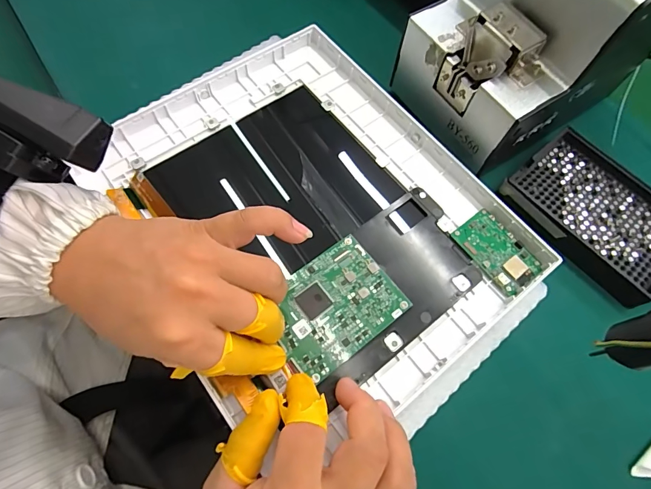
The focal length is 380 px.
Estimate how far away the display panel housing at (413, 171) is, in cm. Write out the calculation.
Edge pixels: (171, 91), (472, 374)
True size ≈ 32.5 cm
Apparent size = √((472 - 171)² + (374 - 91)²) = 413 px
Depth = focal length · true size / apparent size = 380 · 32.5 / 413 = 29.9 cm
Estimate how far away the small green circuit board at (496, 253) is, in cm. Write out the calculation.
Edge pixels: (466, 220), (528, 285)
True size ≈ 6.9 cm
Apparent size = √((528 - 466)² + (285 - 220)²) = 90 px
Depth = focal length · true size / apparent size = 380 · 6.9 / 90 = 29.1 cm
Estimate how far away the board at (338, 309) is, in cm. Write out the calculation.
Edge pixels: (287, 358), (388, 275)
True size ≈ 9.1 cm
Apparent size = √((388 - 287)² + (358 - 275)²) = 131 px
Depth = focal length · true size / apparent size = 380 · 9.1 / 131 = 26.4 cm
